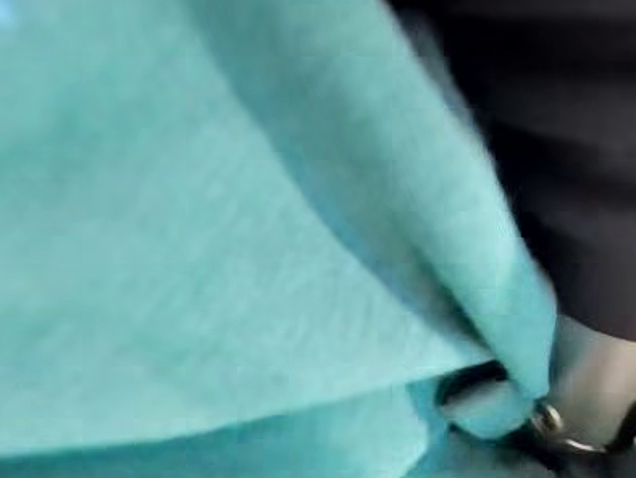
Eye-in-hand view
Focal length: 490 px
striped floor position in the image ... striped floor not visible
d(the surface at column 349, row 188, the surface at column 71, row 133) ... 3.0 centimeters
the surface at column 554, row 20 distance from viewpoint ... 5.4 centimeters
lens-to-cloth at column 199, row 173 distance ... 5.9 centimeters
